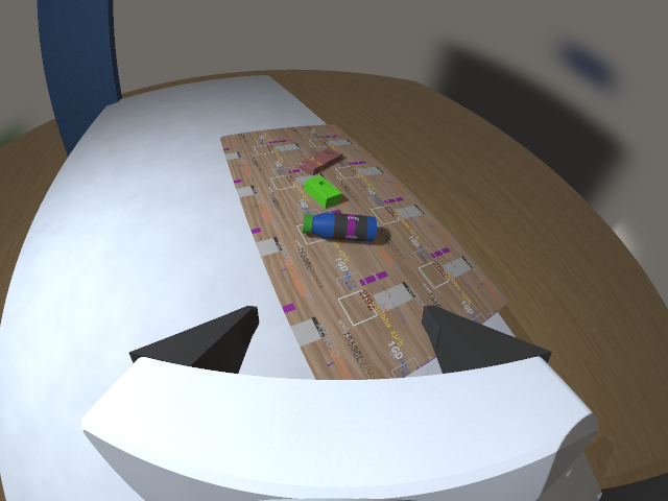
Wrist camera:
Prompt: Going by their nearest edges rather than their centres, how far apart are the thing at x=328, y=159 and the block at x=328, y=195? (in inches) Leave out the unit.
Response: 1.4

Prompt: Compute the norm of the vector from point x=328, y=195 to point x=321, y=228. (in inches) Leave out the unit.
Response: 3.6

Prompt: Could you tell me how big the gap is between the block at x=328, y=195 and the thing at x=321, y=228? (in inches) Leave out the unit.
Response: 1.8

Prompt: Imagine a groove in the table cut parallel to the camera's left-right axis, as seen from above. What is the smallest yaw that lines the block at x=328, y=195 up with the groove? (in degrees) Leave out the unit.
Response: 51

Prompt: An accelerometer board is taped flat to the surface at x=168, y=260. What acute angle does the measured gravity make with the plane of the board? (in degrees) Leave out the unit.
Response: 90

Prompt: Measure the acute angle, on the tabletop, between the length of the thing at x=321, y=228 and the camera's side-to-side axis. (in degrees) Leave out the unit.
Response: 3

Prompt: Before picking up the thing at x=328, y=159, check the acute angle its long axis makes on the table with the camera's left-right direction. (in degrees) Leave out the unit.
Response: 54

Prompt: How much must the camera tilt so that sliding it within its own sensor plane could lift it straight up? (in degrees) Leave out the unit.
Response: 48

